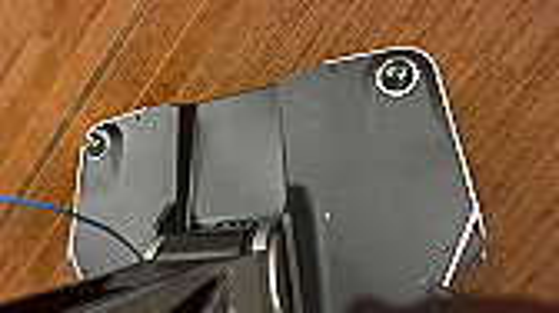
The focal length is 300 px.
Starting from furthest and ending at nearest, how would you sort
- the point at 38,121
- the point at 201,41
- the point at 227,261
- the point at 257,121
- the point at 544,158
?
1. the point at 38,121
2. the point at 201,41
3. the point at 544,158
4. the point at 257,121
5. the point at 227,261

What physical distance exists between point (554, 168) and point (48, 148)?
4.395ft

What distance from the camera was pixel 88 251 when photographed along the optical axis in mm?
534

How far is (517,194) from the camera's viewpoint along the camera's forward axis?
0.58 m

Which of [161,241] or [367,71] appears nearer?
[161,241]

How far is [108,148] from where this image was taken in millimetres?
560

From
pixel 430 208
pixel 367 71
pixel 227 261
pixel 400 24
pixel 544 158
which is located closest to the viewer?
pixel 227 261

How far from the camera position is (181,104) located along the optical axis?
0.55 meters

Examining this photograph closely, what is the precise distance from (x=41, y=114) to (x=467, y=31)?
4.146 feet

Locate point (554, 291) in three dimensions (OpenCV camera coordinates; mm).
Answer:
(501, 247, 546)

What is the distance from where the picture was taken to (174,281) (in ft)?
0.68

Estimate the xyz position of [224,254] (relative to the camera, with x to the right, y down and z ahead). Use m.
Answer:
(-0.059, 0.107, 0.328)

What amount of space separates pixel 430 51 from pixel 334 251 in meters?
0.52

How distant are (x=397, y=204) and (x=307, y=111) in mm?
180

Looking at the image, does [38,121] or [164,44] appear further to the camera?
[38,121]

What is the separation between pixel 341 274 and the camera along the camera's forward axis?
1.222 feet

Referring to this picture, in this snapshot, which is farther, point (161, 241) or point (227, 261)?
point (161, 241)

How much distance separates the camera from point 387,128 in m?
0.40

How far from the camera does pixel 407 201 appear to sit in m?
0.38

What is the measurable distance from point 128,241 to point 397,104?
0.47m

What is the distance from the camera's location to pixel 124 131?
1.857 feet

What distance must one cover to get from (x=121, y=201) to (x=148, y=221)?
7.3 cm

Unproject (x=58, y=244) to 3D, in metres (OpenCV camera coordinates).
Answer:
(-0.677, 0.272, 0.921)
